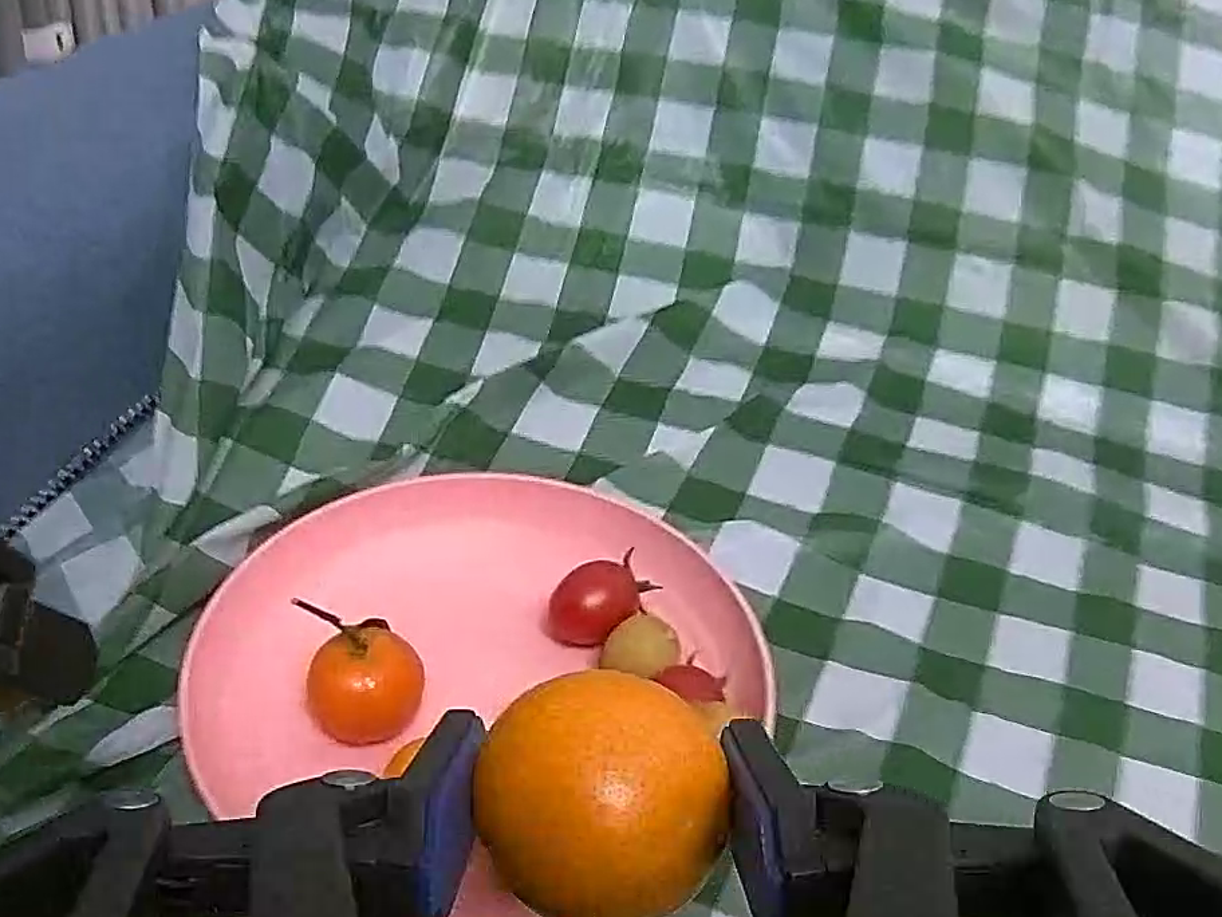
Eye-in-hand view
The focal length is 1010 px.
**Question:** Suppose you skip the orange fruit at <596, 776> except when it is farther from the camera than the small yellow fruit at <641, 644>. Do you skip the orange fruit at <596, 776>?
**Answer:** yes

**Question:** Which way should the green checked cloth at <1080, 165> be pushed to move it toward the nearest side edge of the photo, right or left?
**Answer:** right

